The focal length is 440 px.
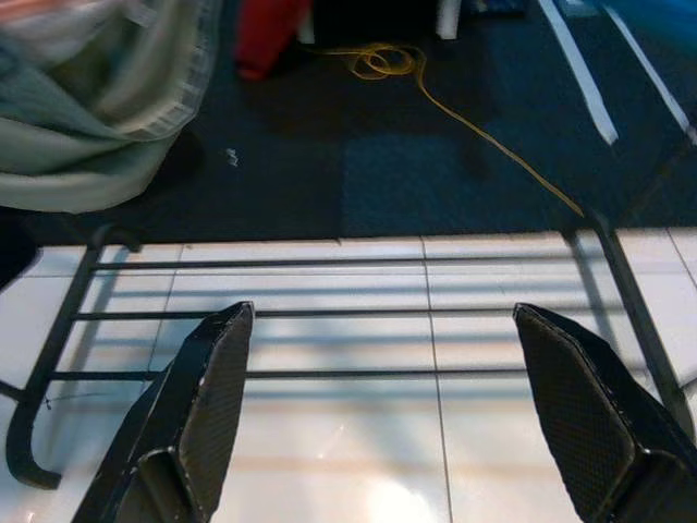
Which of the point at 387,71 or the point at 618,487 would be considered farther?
the point at 387,71

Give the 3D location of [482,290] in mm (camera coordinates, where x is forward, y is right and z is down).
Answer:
(892, 269, 67)

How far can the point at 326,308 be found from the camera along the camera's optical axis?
0.884m

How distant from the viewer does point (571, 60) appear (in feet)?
4.356

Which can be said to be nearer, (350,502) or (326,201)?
(350,502)

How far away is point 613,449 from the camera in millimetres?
71

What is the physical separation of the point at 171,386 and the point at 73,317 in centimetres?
84.8

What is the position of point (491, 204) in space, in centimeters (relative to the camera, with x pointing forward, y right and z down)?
(100.3, 32.2, -12.0)

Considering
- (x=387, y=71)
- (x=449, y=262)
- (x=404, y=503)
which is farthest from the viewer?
(x=387, y=71)

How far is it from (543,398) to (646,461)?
0.032 metres

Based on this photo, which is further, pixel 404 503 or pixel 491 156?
pixel 491 156

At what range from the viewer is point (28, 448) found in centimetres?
69.2

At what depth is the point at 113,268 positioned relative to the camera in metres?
0.890

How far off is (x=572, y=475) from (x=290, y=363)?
77.3 cm

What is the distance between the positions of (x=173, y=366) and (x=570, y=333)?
0.079 meters

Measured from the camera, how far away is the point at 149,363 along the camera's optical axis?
32.87 inches

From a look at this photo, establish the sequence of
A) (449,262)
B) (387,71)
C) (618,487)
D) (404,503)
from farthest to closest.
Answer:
(387,71) > (449,262) > (404,503) > (618,487)

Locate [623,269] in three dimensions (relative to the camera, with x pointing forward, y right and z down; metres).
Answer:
(0.784, 0.487, 0.022)

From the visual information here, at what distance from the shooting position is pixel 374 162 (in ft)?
3.606

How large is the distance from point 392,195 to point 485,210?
8.32 inches

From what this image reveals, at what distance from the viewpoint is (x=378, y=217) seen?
3.261ft

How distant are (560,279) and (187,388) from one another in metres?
0.943

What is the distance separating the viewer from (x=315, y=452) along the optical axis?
0.746 meters
